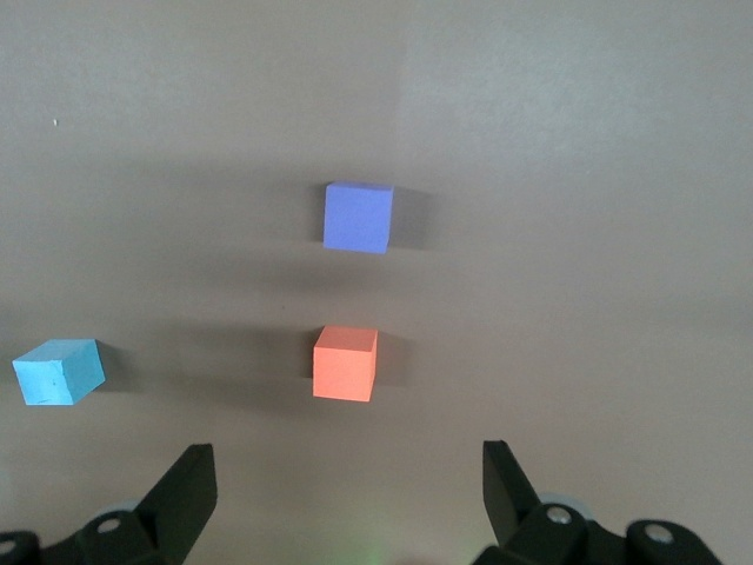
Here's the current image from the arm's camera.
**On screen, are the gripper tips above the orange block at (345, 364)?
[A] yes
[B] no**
B

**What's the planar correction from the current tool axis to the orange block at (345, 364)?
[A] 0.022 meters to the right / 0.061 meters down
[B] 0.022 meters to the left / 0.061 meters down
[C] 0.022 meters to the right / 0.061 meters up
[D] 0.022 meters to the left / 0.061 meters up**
B

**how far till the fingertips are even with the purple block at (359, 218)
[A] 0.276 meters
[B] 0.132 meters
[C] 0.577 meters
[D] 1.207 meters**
A

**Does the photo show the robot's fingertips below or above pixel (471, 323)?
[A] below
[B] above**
A

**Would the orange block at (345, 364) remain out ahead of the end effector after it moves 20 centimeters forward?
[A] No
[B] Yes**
B

